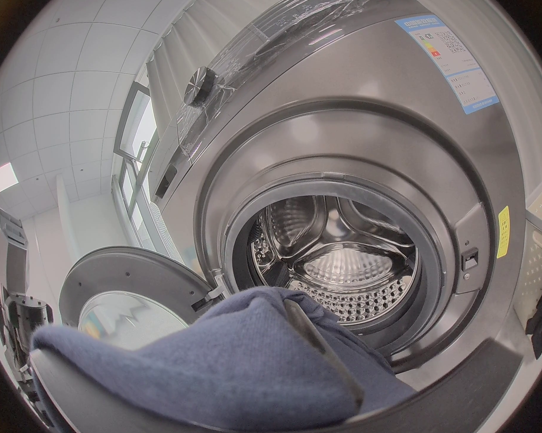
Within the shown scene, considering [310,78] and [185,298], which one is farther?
[185,298]

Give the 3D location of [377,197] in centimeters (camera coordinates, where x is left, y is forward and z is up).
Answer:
(-9.4, 11.8, 1.7)

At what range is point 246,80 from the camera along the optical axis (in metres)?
0.13

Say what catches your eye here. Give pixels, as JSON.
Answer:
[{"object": "fabric", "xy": [226, 366]}]

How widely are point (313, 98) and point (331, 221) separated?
1.179ft

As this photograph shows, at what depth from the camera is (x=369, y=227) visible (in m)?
0.38

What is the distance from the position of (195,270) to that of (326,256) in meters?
0.39

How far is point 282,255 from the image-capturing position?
22.08 inches

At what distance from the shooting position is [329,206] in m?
0.41

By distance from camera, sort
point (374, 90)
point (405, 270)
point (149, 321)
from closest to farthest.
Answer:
point (374, 90), point (149, 321), point (405, 270)

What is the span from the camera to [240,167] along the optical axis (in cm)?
18.5

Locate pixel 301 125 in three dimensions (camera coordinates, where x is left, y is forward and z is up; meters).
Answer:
(-0.029, 0.134, 0.088)

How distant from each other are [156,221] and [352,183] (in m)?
2.68

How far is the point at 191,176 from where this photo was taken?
224 mm

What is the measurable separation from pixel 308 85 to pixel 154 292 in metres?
0.37

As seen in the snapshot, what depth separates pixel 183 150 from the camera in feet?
0.69

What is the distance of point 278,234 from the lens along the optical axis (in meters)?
0.56

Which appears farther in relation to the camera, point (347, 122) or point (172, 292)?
point (172, 292)
